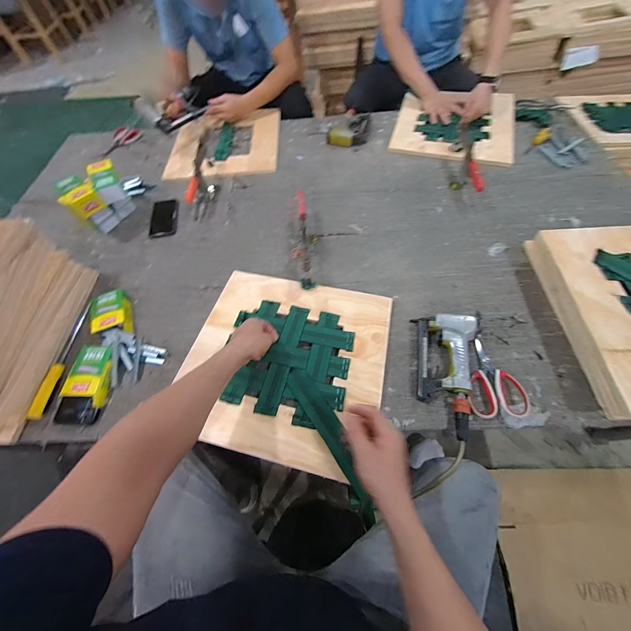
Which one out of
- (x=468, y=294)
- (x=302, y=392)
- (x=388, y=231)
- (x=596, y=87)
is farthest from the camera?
(x=596, y=87)

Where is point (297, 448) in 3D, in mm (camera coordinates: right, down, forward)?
(-34, 249, 523)

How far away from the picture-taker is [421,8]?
1.063m

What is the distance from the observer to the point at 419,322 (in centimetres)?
61.3

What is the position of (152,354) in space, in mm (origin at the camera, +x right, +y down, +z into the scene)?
(-373, 89, 641)

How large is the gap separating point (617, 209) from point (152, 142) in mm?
1564

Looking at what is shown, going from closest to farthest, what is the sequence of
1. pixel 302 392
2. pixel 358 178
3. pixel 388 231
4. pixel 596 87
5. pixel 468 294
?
pixel 302 392 → pixel 468 294 → pixel 388 231 → pixel 358 178 → pixel 596 87

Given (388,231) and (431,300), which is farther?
(388,231)

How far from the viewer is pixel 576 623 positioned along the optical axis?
73.9 centimetres

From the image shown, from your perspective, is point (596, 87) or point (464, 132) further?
point (596, 87)

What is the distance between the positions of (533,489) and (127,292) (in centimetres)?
132.0

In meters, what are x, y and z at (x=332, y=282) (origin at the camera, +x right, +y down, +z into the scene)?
(0.043, -0.087, 0.727)

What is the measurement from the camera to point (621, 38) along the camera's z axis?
1442 millimetres

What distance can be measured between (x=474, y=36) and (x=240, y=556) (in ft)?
7.668

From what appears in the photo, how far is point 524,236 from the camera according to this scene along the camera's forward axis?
0.748m

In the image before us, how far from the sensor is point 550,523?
2.717 ft

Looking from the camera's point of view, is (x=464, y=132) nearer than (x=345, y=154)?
Yes

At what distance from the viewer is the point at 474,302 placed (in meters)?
0.669

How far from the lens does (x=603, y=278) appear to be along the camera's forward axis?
0.571m

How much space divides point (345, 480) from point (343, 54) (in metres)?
2.033

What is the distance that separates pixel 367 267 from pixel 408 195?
0.313 metres

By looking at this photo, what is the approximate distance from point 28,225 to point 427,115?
4.208ft

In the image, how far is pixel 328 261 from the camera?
76.3 centimetres
